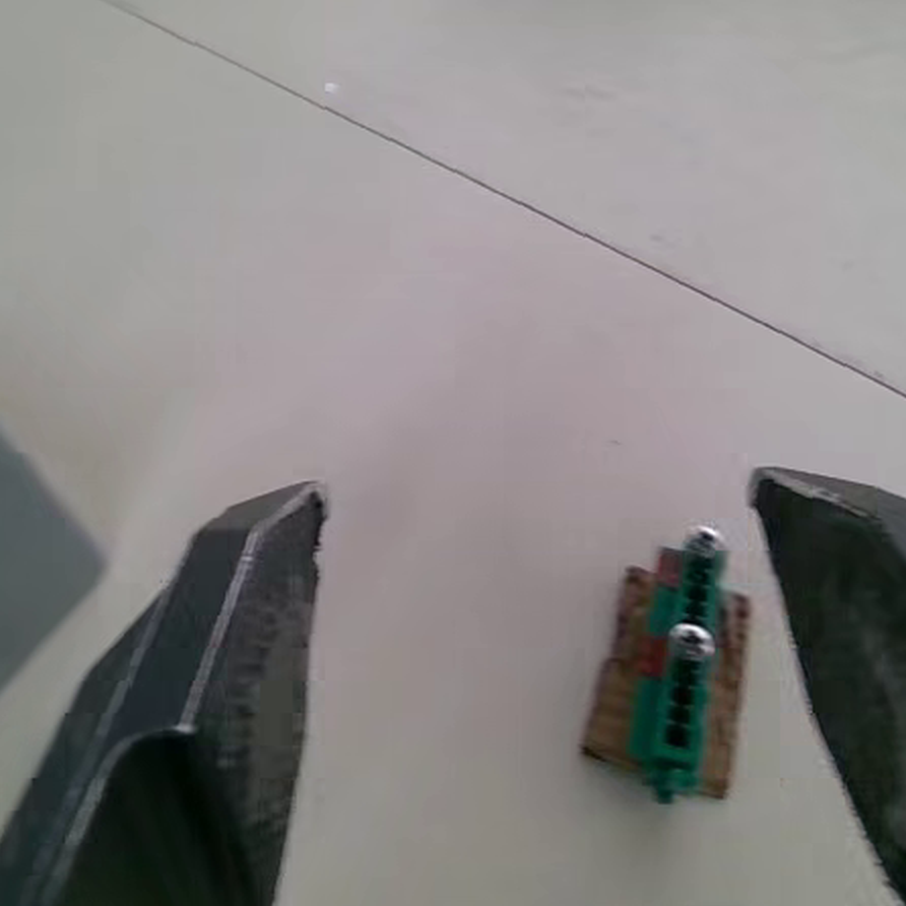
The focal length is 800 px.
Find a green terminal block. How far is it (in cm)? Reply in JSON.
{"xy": [669, 728], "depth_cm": 14.8}
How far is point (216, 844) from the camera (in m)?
0.063
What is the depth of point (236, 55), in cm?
31.2
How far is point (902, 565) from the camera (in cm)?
6.9
